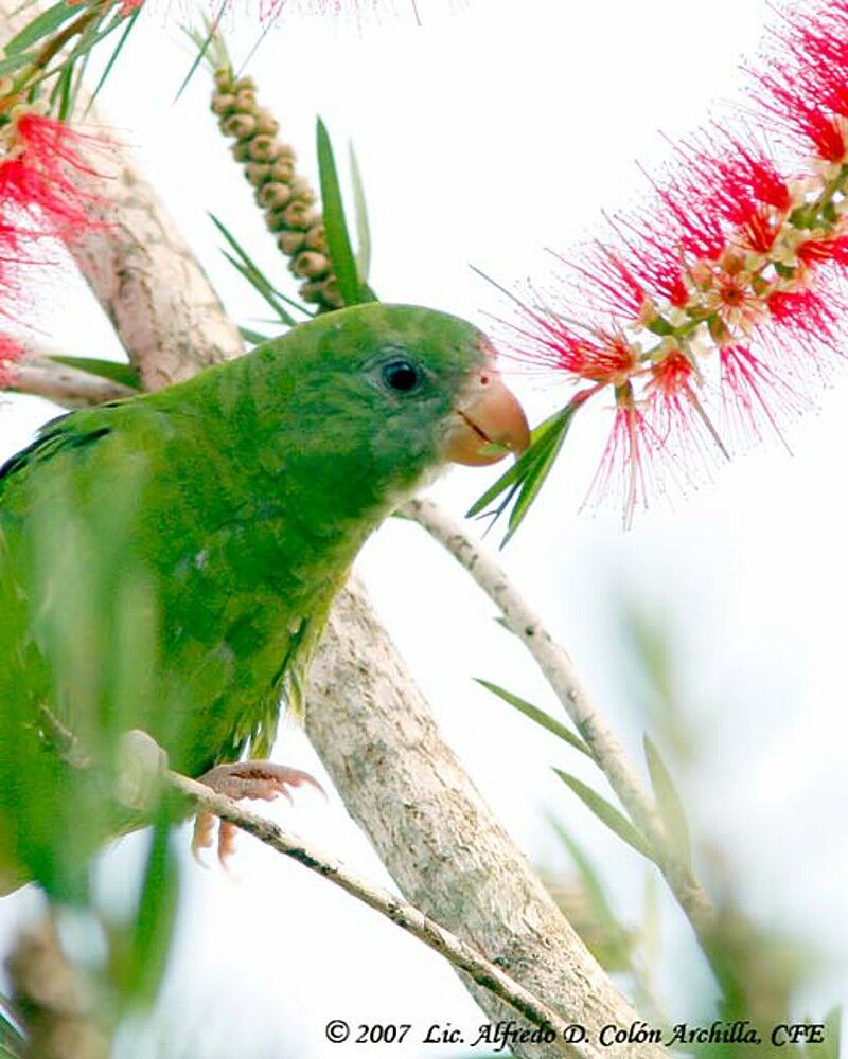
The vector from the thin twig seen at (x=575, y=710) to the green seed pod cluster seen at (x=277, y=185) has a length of 116 millimeters.
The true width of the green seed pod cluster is 9 millimeters.
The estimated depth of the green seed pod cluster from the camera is 437 millimeters.
